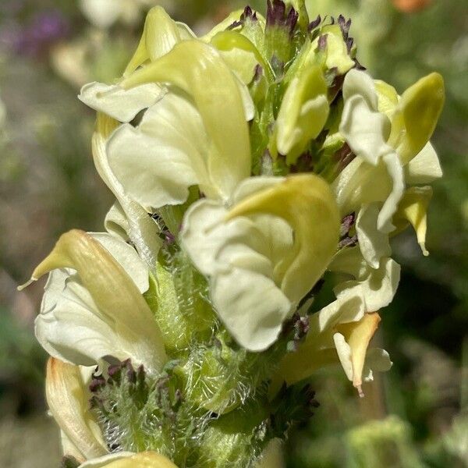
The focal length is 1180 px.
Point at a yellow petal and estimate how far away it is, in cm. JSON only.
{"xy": [209, 102], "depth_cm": 7.8}
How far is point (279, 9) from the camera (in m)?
0.084
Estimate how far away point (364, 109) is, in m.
0.077
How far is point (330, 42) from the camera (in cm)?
8.2
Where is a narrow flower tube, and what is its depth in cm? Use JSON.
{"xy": [97, 303], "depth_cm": 8.3}
